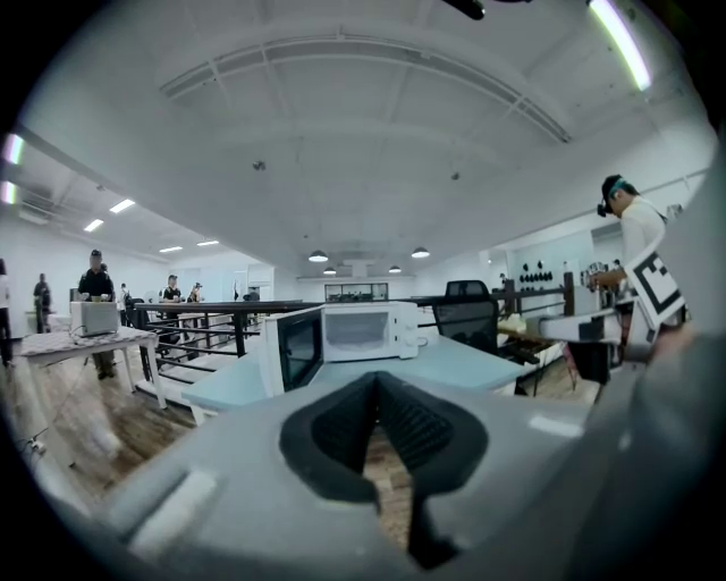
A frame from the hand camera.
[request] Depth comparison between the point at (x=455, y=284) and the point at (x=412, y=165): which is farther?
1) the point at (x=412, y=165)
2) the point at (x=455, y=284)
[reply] 1
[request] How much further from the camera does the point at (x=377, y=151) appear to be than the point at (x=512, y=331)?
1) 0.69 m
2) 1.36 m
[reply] 2
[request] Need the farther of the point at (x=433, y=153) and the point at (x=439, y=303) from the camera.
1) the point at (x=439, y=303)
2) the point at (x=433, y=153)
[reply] 2
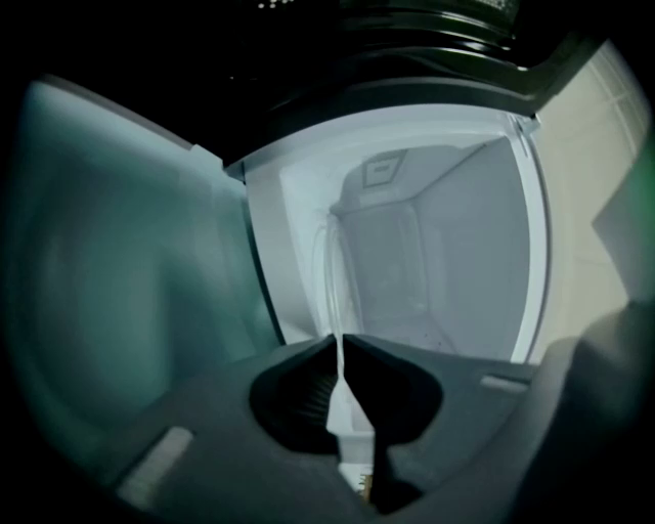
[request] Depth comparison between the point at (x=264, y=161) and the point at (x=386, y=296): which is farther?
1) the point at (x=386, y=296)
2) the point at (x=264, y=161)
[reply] 1
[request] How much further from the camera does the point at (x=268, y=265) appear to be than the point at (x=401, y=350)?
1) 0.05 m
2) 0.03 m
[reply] 2
